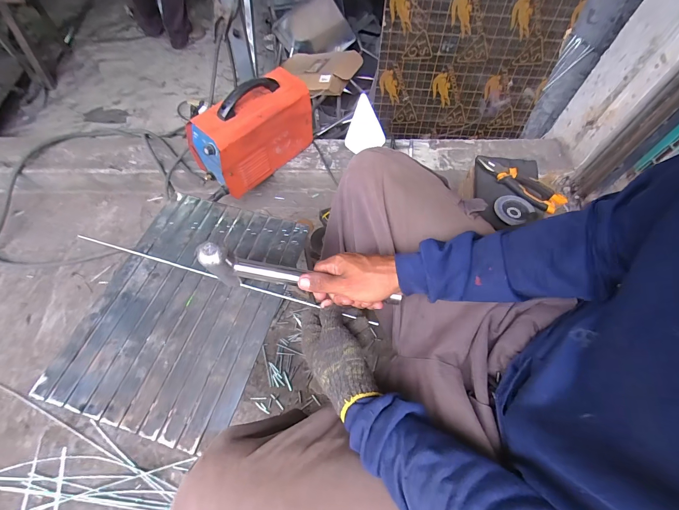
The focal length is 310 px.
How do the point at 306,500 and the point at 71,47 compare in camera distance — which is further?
the point at 71,47

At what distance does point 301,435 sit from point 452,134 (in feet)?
3.655

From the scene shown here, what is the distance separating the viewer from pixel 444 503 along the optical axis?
25.7 centimetres

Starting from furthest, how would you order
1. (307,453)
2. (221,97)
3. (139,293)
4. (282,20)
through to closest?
(221,97)
(282,20)
(139,293)
(307,453)

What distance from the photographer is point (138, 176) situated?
0.963 metres

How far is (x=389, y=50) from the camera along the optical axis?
3.028 feet

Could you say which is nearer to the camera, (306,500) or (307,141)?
(306,500)

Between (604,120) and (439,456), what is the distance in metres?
1.061

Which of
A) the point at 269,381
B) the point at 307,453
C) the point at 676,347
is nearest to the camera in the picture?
the point at 676,347

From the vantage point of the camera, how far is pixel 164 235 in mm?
514

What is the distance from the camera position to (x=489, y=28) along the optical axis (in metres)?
0.900

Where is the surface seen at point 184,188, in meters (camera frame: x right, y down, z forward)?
(-0.495, -0.213, 1.004)

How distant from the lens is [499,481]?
269 mm

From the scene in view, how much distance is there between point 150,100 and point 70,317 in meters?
1.338

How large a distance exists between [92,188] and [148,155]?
23.2cm

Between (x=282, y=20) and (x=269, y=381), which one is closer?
(x=269, y=381)

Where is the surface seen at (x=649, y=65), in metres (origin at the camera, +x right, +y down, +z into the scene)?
(0.762, -0.465, 0.771)

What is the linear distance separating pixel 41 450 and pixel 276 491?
78.4 cm

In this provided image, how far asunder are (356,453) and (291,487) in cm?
7.4

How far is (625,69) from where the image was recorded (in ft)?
2.709

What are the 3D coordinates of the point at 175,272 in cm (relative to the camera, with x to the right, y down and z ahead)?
(-24.9, 2.7, 47.7)

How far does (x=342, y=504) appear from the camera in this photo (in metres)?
0.276

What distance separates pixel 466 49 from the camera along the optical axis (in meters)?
0.933
